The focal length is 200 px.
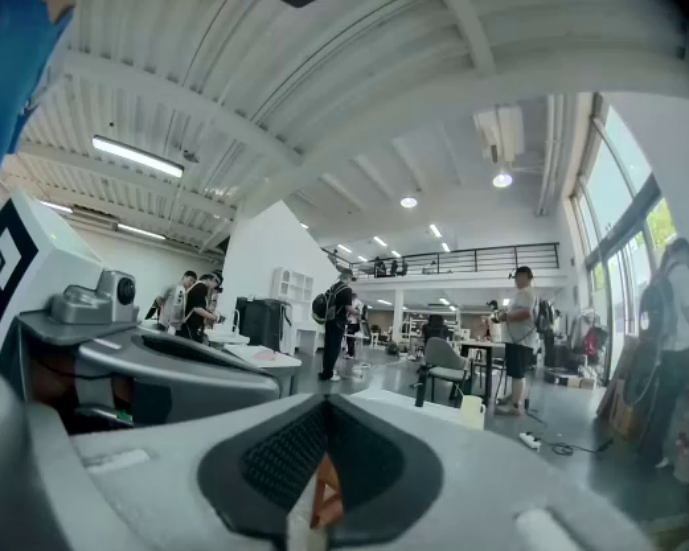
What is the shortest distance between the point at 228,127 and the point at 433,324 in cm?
414.3

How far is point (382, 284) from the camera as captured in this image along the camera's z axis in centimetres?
695.6

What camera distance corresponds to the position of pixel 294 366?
1383 mm

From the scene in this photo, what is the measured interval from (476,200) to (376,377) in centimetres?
651.9

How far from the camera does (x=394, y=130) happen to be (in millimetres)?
1434

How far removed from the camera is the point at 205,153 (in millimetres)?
1893

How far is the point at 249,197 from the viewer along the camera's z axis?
282.7cm

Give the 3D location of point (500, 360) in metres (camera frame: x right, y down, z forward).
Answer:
(2.307, 1.178, 2.355)

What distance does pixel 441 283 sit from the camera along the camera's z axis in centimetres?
615.7

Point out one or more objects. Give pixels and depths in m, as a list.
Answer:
- small pale cup [472,411]: 0.638 m

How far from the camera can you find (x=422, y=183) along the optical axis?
627.5 centimetres

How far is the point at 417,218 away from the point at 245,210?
6089mm

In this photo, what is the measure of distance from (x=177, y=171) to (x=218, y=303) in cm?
185.5

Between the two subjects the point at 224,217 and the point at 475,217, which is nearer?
the point at 224,217

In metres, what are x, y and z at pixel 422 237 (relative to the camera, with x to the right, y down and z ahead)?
(3.039, -1.516, 7.523)

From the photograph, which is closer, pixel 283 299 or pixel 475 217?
pixel 283 299

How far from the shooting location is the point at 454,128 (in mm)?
4049

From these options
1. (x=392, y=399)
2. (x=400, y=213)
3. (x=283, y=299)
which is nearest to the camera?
(x=392, y=399)
